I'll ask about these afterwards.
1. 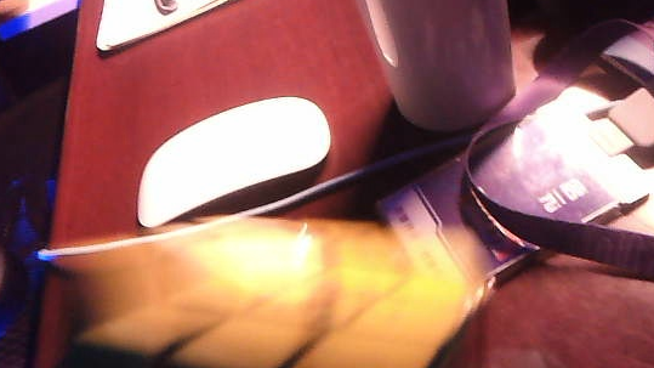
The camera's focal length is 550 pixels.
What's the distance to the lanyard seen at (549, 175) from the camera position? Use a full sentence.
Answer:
Measured from the camera, the lanyard seen at (549, 175) is 24.3 cm away.
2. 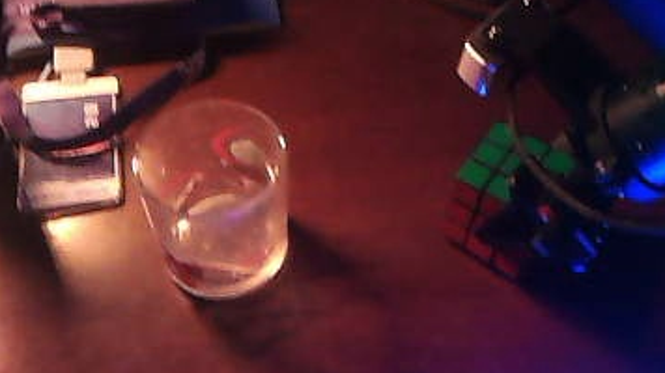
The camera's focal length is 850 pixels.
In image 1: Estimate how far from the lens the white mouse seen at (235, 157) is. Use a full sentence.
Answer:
The scene depth at the white mouse seen at (235, 157) is 30.0 cm.
